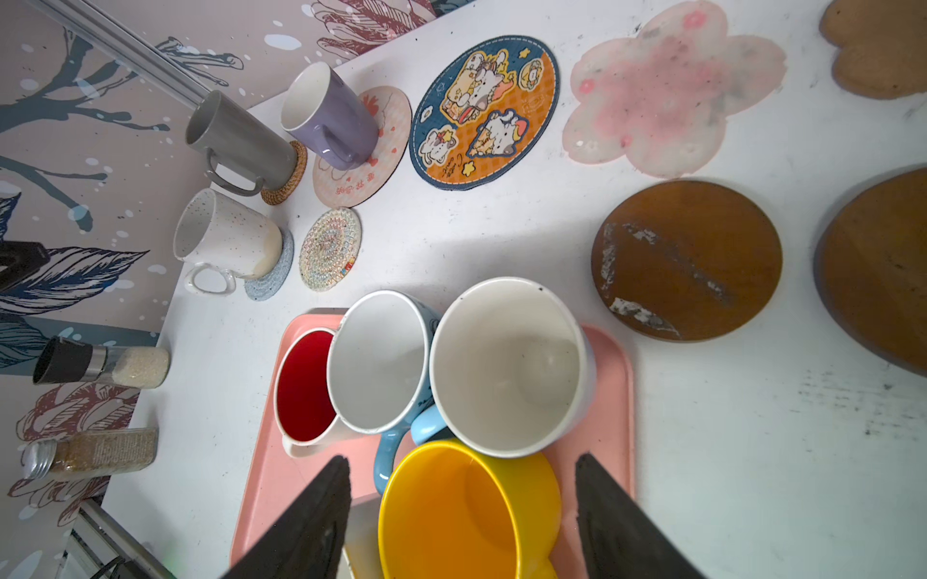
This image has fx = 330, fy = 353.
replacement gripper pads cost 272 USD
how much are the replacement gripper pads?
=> 272 USD
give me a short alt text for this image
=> Mugs crowded on a pink tray beside assorted coasters on a white tabletop.
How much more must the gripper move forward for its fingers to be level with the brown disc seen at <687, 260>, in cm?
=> 14.4
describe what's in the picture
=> A wrist camera looks down past two dark gripper fingers at a white table with cups, coasters, a pink tray and two shaker jars, next to a leaf-patterned wall.
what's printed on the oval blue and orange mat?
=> cartoon animal characters and stars
